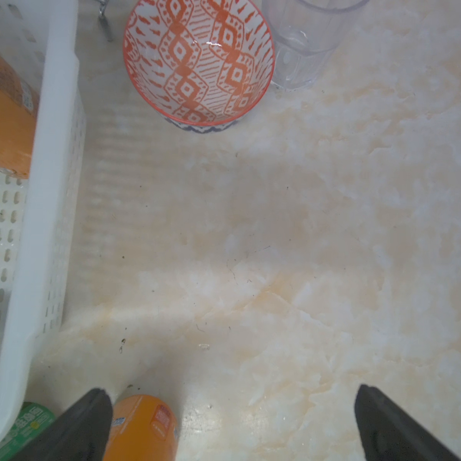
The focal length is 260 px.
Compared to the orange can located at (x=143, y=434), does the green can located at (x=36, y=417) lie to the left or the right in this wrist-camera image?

Left.

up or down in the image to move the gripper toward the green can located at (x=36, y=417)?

Down.

